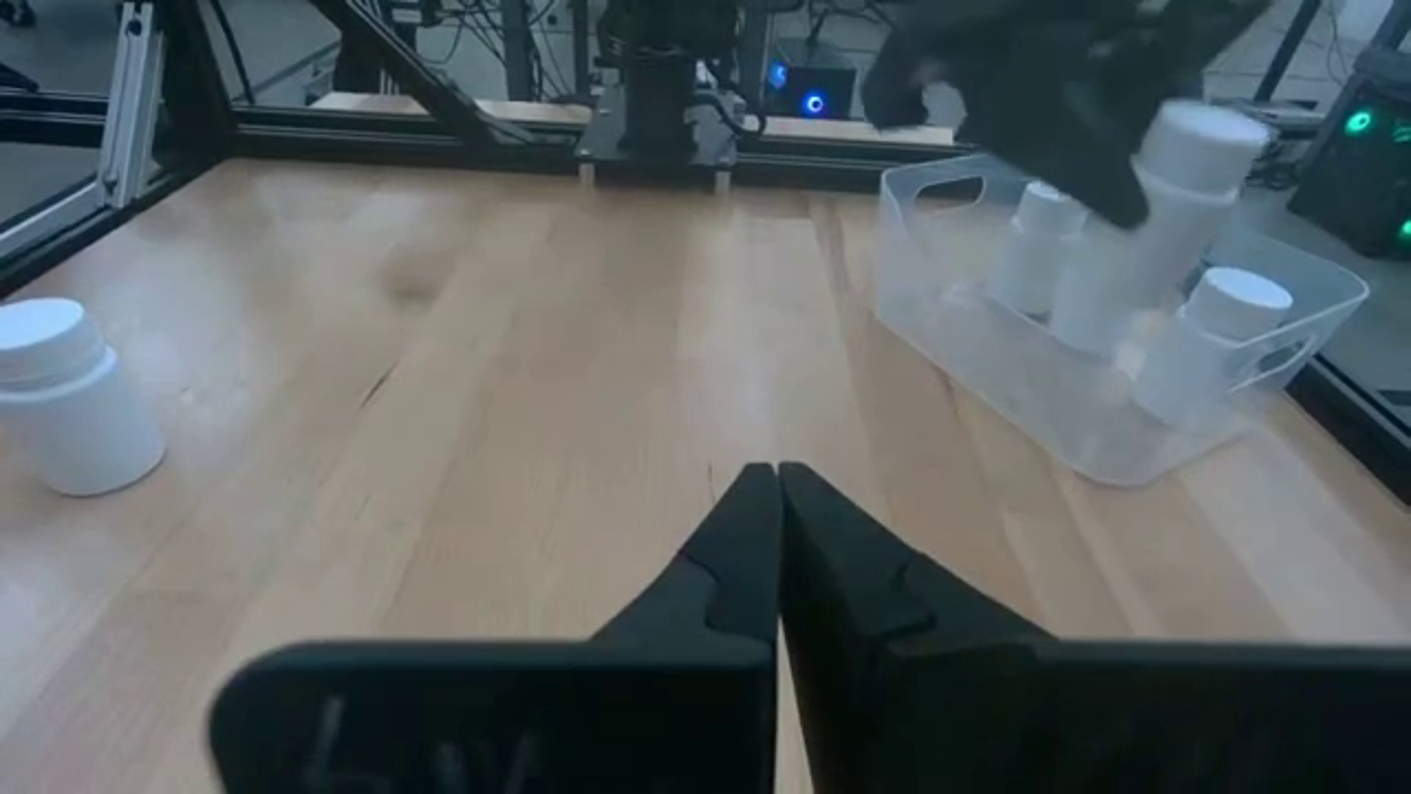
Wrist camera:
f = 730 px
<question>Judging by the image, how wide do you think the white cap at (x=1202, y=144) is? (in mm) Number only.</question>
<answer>39</answer>
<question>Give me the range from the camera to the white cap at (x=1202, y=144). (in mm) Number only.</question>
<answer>267</answer>
